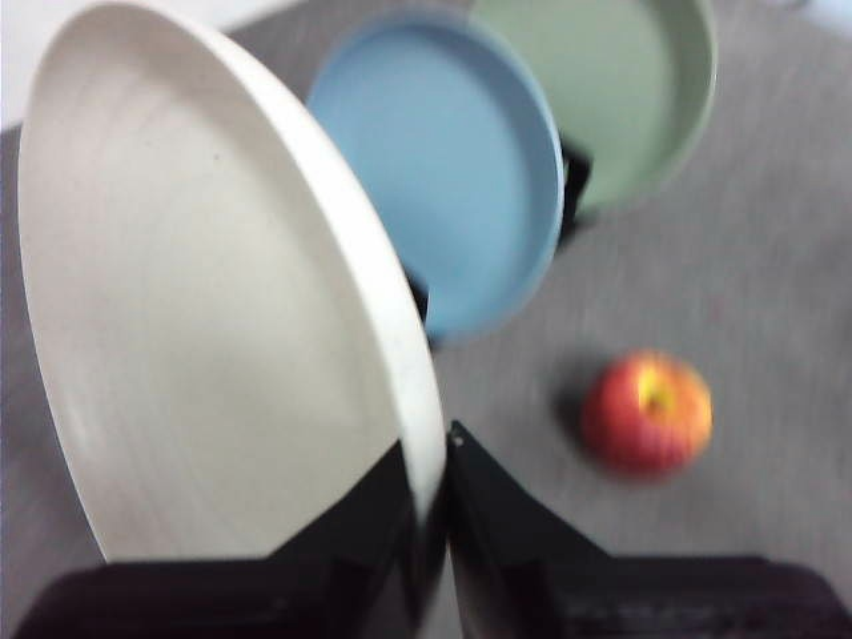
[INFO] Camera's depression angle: 58 deg
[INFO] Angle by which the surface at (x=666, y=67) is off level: 66 deg
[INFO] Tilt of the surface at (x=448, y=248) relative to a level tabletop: 58 deg
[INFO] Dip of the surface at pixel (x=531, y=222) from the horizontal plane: 68 deg
